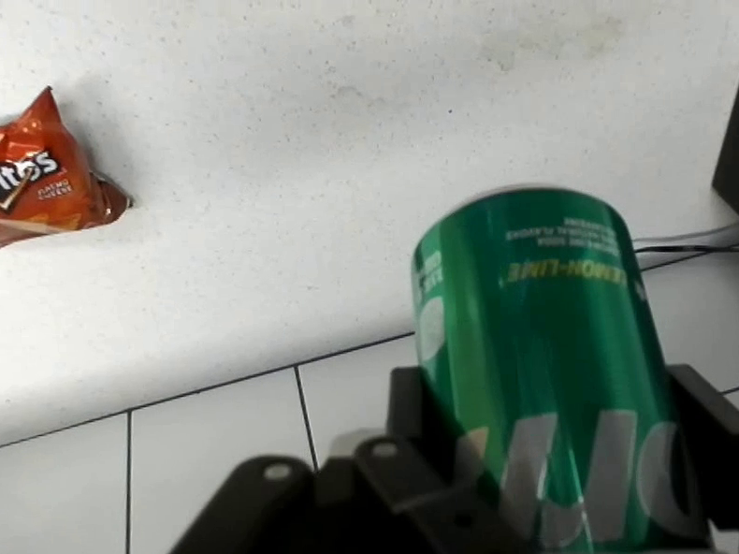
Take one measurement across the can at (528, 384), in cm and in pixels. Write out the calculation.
Real size ≈ 4.8 cm
Opposite edges: (441, 408), (660, 348)
Size in pixels = √((660 - 441)² + (408 - 348)²) = 227 px
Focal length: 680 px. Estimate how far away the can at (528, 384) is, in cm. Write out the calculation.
Depth = focal length · real size / size in pixels = 680 · 4.8 / 227 = 14.4 cm
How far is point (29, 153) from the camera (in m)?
0.499
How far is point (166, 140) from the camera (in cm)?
58.6
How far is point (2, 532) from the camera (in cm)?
72.9
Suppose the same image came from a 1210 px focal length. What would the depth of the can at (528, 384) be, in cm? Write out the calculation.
Depth = focal length · real size / size in pixels = 1210 · 4.8 / 227 = 25.6 cm
